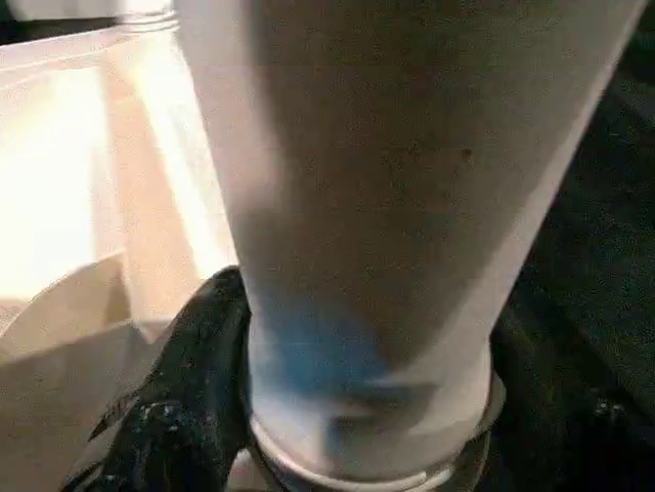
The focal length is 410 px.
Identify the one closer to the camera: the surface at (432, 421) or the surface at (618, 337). The surface at (432, 421) is the nearer one.
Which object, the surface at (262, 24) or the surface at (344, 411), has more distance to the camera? It's the surface at (344, 411).
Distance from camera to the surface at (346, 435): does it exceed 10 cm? No.
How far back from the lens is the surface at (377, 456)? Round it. 7 cm.
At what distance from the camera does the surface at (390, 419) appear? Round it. Close to 7 cm.
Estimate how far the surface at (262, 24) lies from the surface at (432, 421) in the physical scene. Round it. That's roughly 7 cm.
